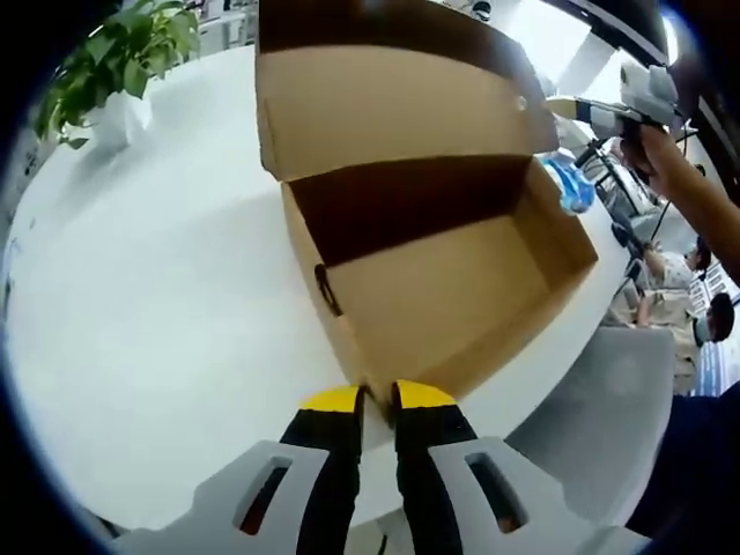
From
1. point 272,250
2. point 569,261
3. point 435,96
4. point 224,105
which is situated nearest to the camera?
point 435,96

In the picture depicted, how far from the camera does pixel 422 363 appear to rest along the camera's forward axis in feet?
0.651

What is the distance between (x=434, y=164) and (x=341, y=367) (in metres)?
0.179

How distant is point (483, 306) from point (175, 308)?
302 millimetres

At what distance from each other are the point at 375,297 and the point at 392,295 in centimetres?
1.6

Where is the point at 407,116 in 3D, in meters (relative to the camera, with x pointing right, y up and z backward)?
(0.020, 0.114, -0.148)

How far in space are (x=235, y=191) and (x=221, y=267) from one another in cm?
9.5

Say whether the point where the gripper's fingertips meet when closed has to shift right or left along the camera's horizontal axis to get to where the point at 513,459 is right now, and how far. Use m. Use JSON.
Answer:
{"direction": "right", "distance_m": 0.040}

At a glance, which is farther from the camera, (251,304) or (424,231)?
(424,231)

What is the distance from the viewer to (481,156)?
193 millimetres

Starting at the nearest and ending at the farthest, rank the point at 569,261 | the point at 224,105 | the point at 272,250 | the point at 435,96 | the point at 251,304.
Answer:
the point at 435,96
the point at 251,304
the point at 272,250
the point at 569,261
the point at 224,105

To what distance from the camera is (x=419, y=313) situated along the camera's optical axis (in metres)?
0.215

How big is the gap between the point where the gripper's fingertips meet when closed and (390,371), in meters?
0.073

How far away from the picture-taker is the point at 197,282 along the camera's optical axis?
17.9 cm

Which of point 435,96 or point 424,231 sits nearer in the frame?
point 435,96

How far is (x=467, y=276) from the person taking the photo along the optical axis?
242mm

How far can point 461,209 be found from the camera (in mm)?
270

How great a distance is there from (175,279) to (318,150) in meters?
0.182

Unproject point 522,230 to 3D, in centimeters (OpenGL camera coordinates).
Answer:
(19.1, 6.0, -28.4)

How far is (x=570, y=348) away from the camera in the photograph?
24.9 cm

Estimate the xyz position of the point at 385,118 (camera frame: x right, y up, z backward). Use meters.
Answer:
(0.004, 0.108, -0.143)

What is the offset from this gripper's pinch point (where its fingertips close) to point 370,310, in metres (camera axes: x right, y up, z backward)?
(-0.005, 0.021, -0.082)

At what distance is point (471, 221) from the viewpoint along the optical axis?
26.9cm

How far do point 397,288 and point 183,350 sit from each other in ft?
0.670

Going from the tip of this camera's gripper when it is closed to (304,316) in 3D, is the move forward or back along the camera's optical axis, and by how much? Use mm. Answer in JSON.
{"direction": "forward", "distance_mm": 70}

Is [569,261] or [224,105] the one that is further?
[224,105]

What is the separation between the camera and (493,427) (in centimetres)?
18.7
